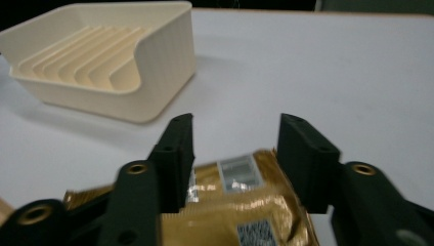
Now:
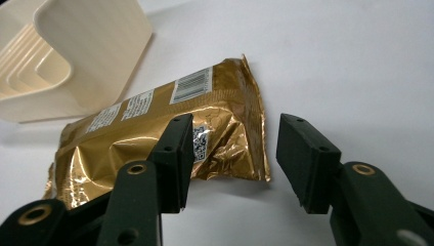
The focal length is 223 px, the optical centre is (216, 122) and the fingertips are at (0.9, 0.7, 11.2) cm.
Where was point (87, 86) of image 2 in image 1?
[142, 100]
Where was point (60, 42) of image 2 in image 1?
[142, 64]
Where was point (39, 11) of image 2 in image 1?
[140, 41]
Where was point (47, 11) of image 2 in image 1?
[145, 42]
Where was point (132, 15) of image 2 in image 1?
[187, 54]
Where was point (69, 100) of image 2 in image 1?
[122, 106]
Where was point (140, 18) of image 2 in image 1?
[191, 58]
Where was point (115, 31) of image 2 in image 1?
[174, 64]
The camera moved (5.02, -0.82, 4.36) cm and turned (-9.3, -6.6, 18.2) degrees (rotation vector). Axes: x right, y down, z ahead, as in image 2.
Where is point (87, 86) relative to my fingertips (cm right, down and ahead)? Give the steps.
Same point in image 1: (142, 100)
Lens distortion: small
Without the rotation = (142, 100) rotated by (9.3, 6.6, -18.2) degrees = (159, 85)
Disparity in x = 159 − 87 = 72 px
Pixels from centre = 159 − 216 = -57 px
Depth = (focal length × move right − pixels from centre × move ahead) ÷ disparity = (223 × 5.02 − (-57) × 4.36) ÷ 72 = (1119.46 − (-248.52)) ÷ 72 = 1367.98 ÷ 72 = 19.0 cm
Right of the camera = (x − centre x) × depth ÷ focal length = (87 − 216) × 19.0 ÷ 223 = -11.0 cm
Down from the camera = (y − centre y) × depth ÷ focal length = (86 − 122) × 19.0 ÷ 223 = -3.1 cm
Offset = (right, down, depth) − fingertips = (-11.0, -3.1, 19.0) − (0.9, 0.7, 11.2) = (-11.9, -3.8, 7.8) cm
Between the fingers? no
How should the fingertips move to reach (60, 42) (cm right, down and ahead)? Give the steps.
Same point in image 1: (142, 64)
Lens distortion: small
Without the rotation = (142, 64) rotated by (9.3, 6.6, -18.2) degrees = (146, 50)
Disparity in x = 146 − 60 = 86 px
Pixels from centre = 146 − 216 = -70 px
Depth = (focal length × move right − pixels from centre × move ahead) ÷ disparity = (223 × 5.02 − (-70) × 4.36) ÷ 86 = (1119.46 − (-305.2)) ÷ 86 = 1424.66 ÷ 86 = 16.6 cm
Right of the camera = (x − centre x) × depth ÷ focal length = (60 − 216) × 16.6 ÷ 223 = -11.6 cm
Down from the camera = (y − centre y) × depth ÷ focal length = (42 − 122) × 16.6 ÷ 223 = -6.0 cm
Offset = (right, down, depth) − fingertips = (-11.6, -6.0, 16.6) − (0.9, 0.7, 11.2) = (-12.5, -6.7, 5.4) cm
Between the fingers? no
